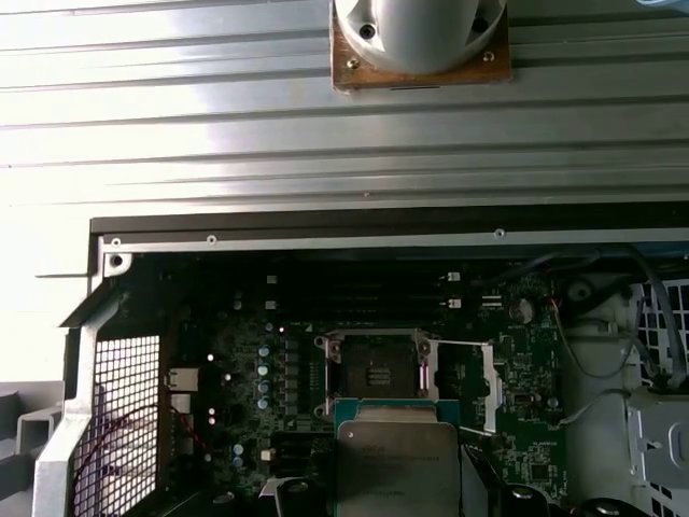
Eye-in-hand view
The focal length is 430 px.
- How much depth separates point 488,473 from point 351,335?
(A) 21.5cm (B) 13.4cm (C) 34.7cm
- (A) 21.5cm
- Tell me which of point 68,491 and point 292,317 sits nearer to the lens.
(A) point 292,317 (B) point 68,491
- (B) point 68,491
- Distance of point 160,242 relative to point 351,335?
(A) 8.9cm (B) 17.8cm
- (B) 17.8cm
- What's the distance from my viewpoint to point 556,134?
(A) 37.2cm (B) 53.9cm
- (A) 37.2cm
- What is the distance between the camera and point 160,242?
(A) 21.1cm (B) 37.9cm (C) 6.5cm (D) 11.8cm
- (A) 21.1cm
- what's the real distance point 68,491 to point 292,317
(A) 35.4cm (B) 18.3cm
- (B) 18.3cm
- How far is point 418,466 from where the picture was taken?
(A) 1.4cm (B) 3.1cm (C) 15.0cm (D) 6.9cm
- (C) 15.0cm
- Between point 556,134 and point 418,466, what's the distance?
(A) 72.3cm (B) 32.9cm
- (B) 32.9cm
